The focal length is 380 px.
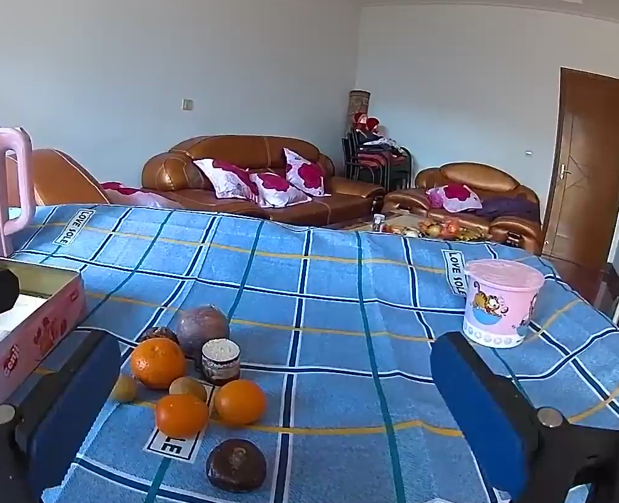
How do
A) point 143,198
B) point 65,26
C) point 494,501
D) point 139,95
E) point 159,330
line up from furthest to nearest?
point 139,95, point 65,26, point 143,198, point 159,330, point 494,501

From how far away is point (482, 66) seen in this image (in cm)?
363.2

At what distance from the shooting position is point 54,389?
2.83 inches

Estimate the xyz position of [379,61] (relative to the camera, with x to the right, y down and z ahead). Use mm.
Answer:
(937, -2388, 4337)

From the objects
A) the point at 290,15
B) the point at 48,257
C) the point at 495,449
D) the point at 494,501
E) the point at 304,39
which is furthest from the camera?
the point at 304,39

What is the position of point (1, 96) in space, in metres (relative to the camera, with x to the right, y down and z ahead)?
(-1.866, -0.923, 1.586)

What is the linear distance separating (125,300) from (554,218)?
4328mm

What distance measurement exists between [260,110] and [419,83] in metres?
2.044

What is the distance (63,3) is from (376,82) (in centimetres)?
372.5

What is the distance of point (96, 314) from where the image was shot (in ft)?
1.222

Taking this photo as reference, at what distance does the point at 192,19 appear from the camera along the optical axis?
99.88 inches

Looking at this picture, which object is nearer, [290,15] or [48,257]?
[48,257]

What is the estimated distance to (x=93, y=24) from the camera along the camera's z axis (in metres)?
1.920

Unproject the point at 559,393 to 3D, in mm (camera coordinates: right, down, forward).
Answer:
(255, 147, 302)

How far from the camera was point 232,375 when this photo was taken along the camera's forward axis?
0.309 meters

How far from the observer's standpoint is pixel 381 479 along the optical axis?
220 millimetres

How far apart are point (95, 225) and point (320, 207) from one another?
242.3cm

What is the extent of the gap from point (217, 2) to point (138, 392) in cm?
334.0

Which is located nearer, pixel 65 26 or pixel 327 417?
pixel 327 417

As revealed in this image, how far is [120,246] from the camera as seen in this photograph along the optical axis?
525 millimetres

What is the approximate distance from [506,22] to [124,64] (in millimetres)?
4011

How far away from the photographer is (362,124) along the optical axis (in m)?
4.177

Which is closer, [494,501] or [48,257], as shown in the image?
[494,501]
